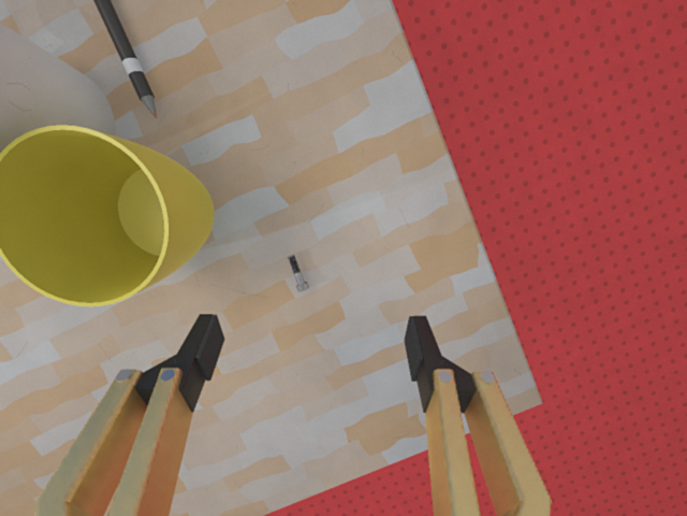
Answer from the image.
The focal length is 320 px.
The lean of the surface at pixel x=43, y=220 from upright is 3 deg.
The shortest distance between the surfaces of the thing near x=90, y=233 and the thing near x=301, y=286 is 1.9 in.
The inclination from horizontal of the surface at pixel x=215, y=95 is 0 deg.
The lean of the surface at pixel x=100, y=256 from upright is 7 deg.
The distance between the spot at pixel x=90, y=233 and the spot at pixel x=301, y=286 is 4.7 in.
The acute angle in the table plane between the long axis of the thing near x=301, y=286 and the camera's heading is 15 deg.
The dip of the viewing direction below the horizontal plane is 79 deg.
